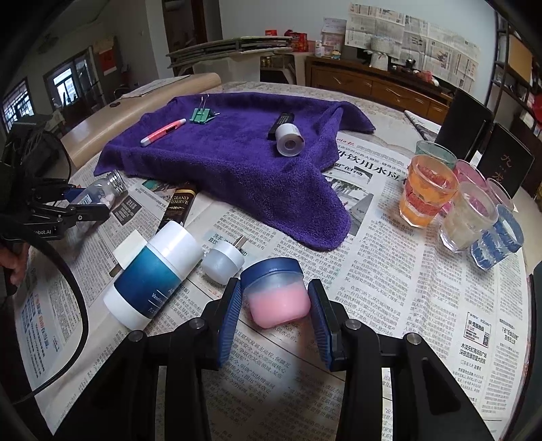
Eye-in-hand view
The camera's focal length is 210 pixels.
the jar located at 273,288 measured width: 0.03 metres
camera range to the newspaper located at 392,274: 0.13 metres
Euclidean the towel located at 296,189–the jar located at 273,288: 0.07 metres
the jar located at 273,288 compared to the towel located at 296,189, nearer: The jar
